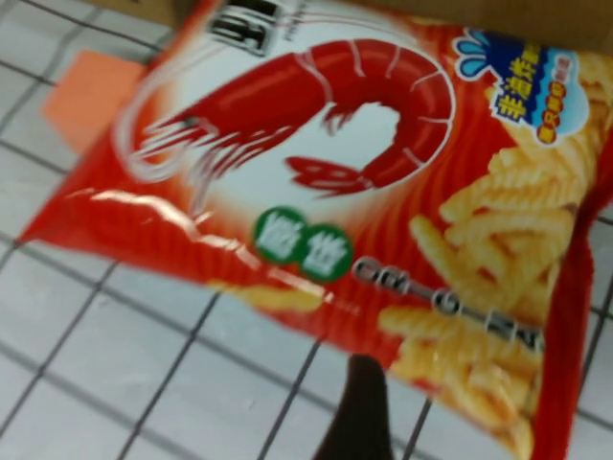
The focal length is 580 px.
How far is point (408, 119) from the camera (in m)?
0.20
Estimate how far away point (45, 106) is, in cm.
25.2
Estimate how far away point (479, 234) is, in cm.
19.5
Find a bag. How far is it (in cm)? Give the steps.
Pixel: (388, 177)
Endpoints: (147, 75), (591, 270)
Span in the image = √((591 − 147)² + (270 − 75)²) = 485 px
Actual span ≈ 17.5 cm
Depth = focal length × actual span ÷ span in the image = 580 × 17.5 ÷ 485 = 20.9 cm
